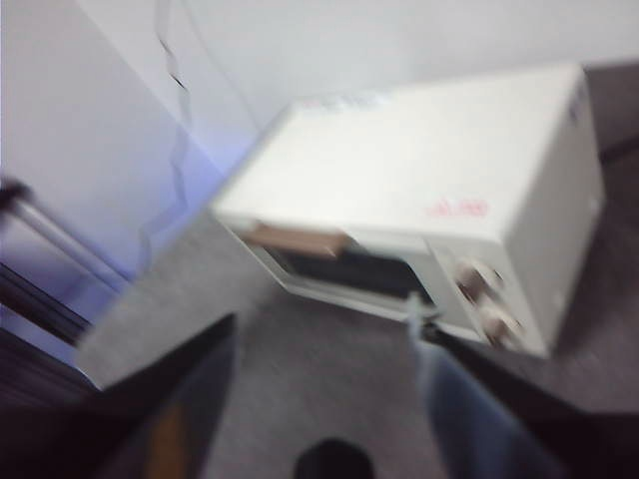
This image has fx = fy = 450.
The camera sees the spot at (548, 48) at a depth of 65.4 cm.
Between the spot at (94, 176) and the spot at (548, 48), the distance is 102.4 cm.
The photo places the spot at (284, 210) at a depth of 44.9 cm.
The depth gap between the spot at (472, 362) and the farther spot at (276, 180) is 39.5 cm.
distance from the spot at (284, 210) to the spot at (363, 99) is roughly 17.2 cm
